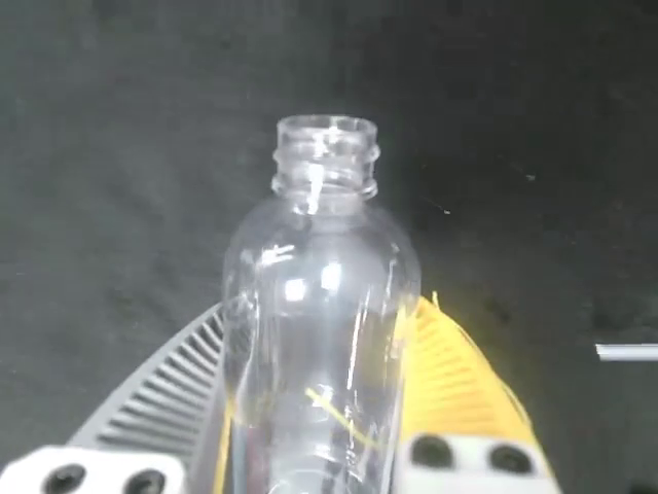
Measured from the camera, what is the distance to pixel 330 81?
0.135m

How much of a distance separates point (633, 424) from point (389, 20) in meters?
0.163

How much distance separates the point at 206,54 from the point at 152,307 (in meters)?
0.087

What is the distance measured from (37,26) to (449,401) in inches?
5.82

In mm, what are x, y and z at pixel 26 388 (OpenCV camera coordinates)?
(-116, 59, 187)

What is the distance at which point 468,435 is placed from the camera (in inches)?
3.31

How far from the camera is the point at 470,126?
0.136 metres

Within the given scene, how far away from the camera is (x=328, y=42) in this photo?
0.131 m

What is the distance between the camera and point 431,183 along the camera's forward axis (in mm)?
143

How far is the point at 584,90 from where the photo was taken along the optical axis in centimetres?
13.0

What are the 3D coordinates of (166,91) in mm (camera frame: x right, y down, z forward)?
(-45, -44, 139)

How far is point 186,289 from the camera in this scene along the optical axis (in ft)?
0.530

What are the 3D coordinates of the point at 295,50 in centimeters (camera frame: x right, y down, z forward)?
(-0.6, -5.4, 13.3)

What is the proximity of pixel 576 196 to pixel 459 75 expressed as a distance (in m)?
0.051

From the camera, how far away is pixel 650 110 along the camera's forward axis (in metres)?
0.130

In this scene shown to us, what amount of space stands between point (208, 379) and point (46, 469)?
0.113 feet

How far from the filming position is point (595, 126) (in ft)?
0.436

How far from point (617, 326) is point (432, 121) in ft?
0.304
